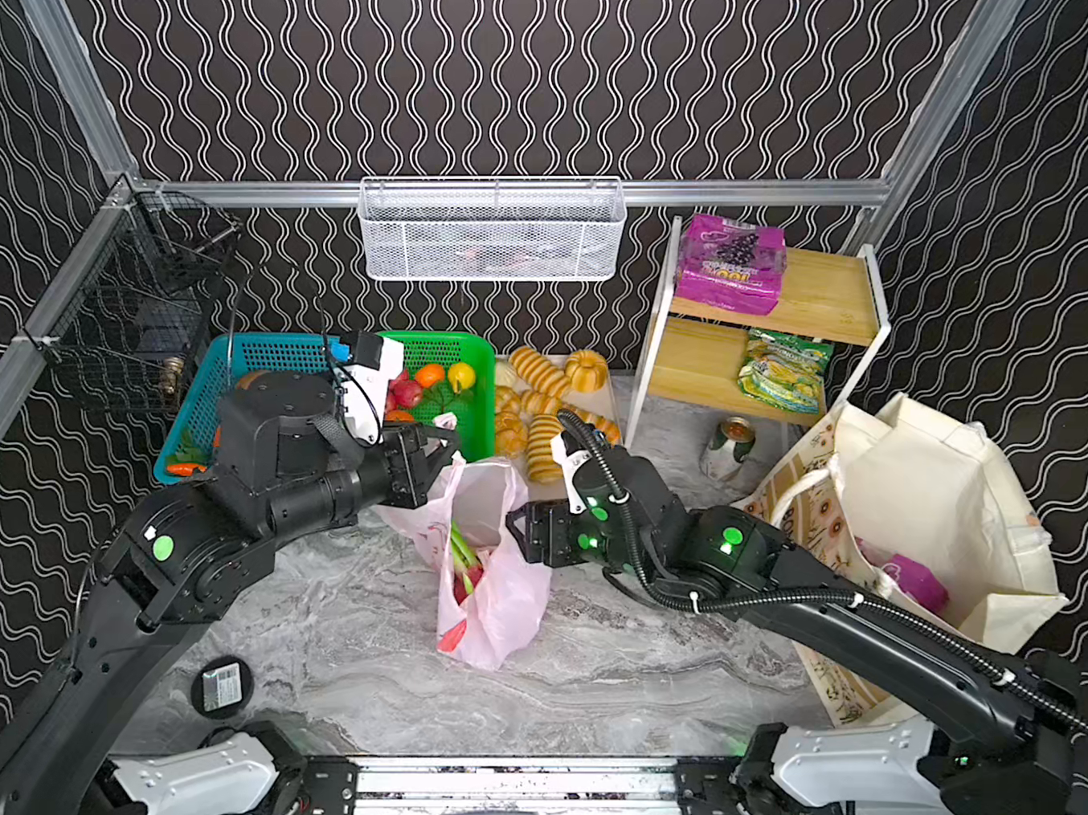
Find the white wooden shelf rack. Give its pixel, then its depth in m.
(833, 298), 0.871 m
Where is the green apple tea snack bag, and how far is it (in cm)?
(785, 371), 97.4 cm
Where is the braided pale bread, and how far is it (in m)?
(509, 402), 1.131 m
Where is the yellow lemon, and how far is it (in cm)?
(460, 376), 115.9 cm
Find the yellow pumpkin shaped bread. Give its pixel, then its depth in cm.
(586, 371), 118.1 cm
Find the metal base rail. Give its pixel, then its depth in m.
(695, 796), 0.752 m
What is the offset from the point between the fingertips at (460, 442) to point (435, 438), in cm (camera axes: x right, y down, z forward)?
-2.1, -0.5, -3.2
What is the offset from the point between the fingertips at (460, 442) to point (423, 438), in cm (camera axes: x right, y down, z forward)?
-2.8, -0.5, -8.9
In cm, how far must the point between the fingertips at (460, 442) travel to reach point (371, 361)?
12.2
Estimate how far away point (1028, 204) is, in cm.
71.8
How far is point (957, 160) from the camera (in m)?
0.835
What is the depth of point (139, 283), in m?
1.011
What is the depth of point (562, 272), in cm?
92.8
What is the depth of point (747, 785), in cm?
68.1
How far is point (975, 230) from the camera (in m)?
0.796
